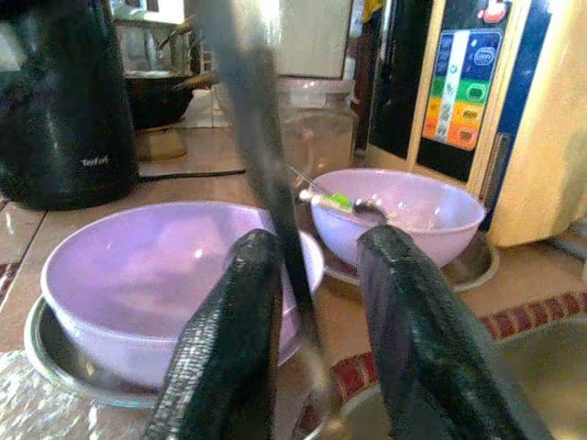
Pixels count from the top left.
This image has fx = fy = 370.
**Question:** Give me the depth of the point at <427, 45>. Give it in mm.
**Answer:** 360 millimetres

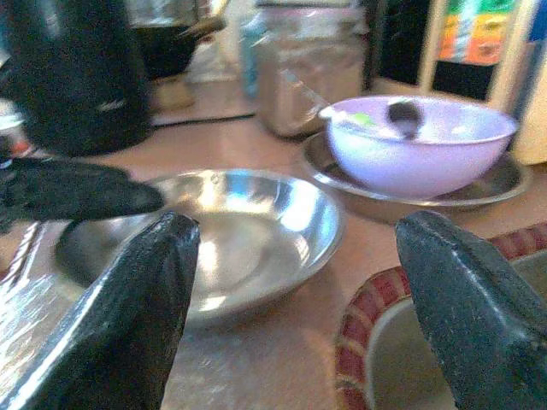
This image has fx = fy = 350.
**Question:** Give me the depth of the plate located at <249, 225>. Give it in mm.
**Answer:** 238 millimetres

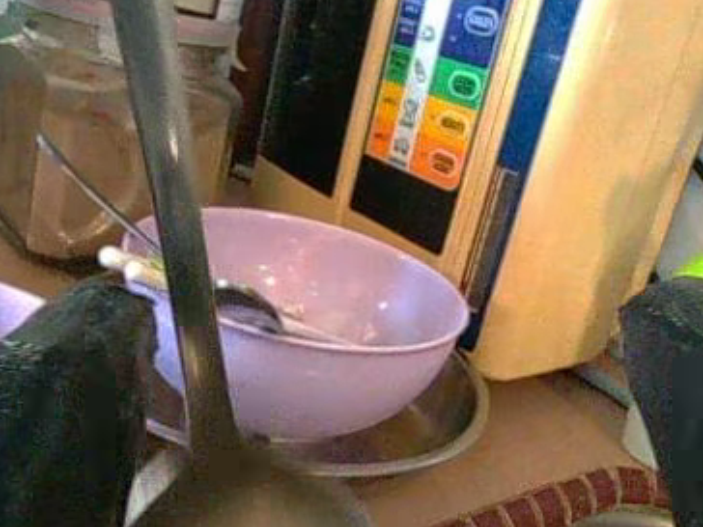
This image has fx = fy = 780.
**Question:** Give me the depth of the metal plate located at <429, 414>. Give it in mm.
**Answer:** 320 millimetres

